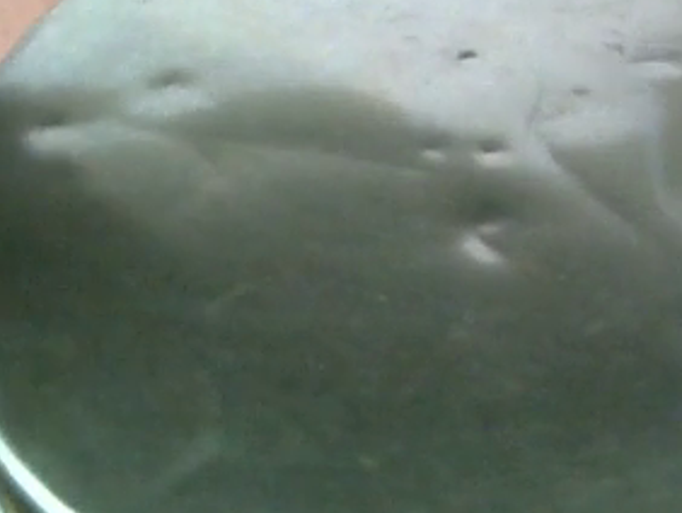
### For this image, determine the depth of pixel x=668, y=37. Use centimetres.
7.5

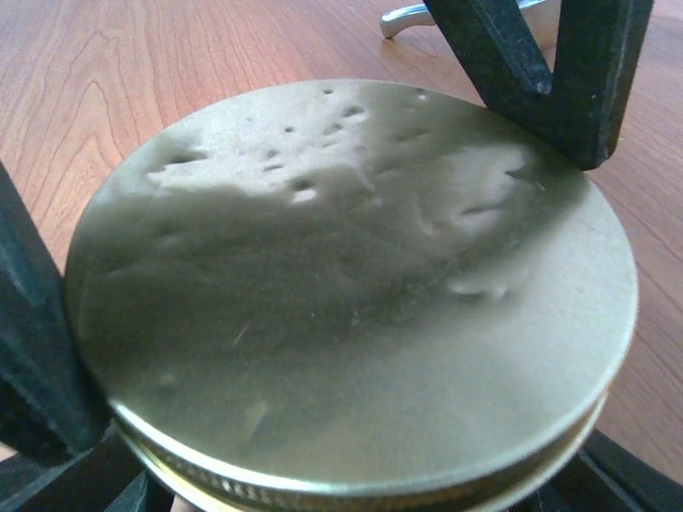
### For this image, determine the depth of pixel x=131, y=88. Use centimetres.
24.1

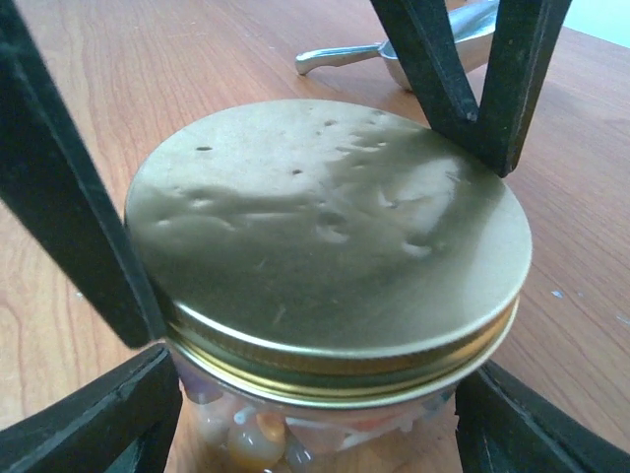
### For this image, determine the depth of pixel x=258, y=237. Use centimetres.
6.8

